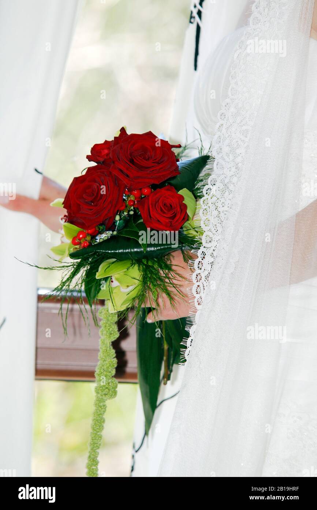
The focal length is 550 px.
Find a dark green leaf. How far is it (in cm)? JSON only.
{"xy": [148, 365], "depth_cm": 76.0}
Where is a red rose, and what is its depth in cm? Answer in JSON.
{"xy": [142, 159], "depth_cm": 58.3}
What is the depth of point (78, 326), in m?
0.893
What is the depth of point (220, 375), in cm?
54.6
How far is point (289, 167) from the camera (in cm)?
55.3
